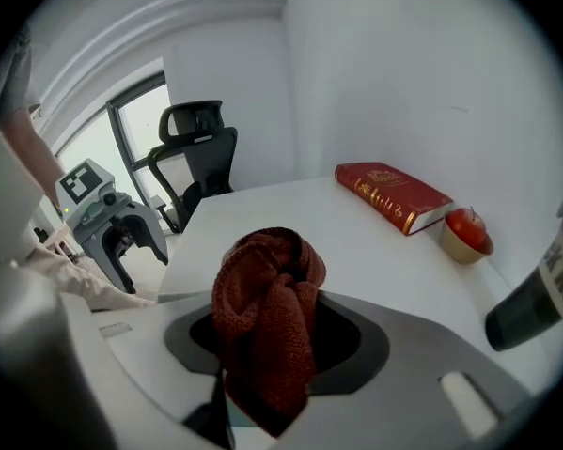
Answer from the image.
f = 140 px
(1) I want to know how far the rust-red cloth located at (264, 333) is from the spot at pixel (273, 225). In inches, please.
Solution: 9.0 in
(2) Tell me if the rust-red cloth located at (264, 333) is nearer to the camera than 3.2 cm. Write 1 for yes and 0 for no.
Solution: 0
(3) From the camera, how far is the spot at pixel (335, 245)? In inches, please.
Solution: 8.9 in
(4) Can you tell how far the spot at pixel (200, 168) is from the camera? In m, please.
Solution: 0.786 m
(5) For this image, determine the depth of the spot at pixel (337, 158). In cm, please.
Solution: 67.2 cm
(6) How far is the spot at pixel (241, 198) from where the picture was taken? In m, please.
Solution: 0.391 m
